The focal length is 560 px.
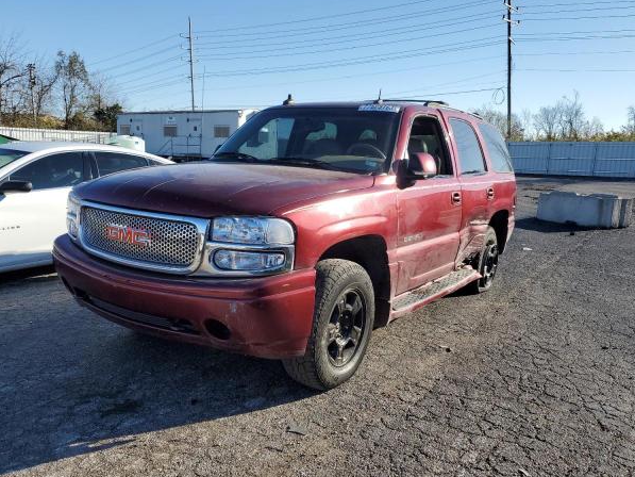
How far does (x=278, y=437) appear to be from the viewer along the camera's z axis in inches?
121

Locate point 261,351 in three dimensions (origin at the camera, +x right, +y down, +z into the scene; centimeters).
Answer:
(-31, 62, 308)

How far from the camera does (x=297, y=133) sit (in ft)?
15.5

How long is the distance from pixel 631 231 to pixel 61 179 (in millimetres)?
11110

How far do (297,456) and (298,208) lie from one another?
132 centimetres

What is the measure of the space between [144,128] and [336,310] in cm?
3180

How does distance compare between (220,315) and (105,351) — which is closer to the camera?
(220,315)

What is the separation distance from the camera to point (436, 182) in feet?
15.1

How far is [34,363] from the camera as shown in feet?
12.9

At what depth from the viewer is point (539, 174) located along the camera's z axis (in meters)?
35.5

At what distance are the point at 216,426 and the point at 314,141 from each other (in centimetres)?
240

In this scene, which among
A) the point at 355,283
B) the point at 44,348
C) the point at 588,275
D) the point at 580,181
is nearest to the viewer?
the point at 355,283

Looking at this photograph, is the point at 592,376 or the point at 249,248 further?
the point at 592,376

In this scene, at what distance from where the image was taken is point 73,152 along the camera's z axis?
6772 millimetres

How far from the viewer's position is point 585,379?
399 centimetres

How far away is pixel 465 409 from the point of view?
3.45 m

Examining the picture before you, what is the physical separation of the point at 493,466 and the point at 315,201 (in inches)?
66.9

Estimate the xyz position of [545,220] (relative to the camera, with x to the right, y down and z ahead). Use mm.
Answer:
(5332, -411, 13055)

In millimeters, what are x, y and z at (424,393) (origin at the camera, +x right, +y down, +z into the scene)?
(708, 1020, 3667)

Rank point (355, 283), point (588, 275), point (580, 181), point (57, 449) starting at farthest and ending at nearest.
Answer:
1. point (580, 181)
2. point (588, 275)
3. point (355, 283)
4. point (57, 449)

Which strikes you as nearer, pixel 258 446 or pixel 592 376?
pixel 258 446

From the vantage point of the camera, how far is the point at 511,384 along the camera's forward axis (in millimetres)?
3849

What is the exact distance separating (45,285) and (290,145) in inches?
134
